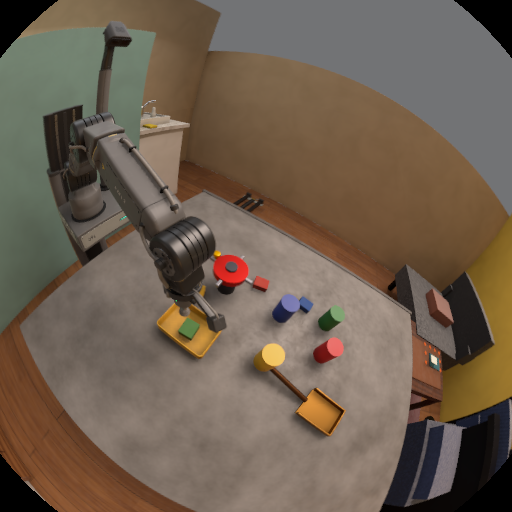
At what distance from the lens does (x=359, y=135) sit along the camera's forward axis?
1748mm

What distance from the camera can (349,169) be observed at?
2.047m

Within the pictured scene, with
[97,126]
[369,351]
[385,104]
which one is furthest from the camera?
[385,104]

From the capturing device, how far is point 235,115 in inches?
88.52

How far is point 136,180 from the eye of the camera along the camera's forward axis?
0.219m

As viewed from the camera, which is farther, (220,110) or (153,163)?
(220,110)

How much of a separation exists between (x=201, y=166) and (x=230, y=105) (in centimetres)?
117.1

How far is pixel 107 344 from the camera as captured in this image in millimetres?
377

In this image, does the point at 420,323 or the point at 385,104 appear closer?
the point at 420,323

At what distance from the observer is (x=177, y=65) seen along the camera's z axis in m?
1.554

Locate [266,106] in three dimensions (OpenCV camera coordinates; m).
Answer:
(0.136, -1.941, 2.012)

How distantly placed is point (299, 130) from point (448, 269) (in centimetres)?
295.4

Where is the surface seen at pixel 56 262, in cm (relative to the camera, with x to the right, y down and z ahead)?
(-162.7, 5.3, 99.2)

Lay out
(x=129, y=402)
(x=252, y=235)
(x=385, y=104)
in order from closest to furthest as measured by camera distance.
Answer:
(x=129, y=402)
(x=252, y=235)
(x=385, y=104)

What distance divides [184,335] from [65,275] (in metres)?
1.554

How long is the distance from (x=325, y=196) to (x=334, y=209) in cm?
21.6

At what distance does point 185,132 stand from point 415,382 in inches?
162.43

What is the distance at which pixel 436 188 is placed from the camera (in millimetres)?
1557

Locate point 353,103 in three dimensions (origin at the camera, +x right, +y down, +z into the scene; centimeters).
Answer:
(111.4, -174.3, 154.8)

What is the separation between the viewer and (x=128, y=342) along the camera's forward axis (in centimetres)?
40.6

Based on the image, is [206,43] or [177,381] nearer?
[177,381]

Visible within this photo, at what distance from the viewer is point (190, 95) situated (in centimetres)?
214.8

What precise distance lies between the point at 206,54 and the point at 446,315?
455.9cm
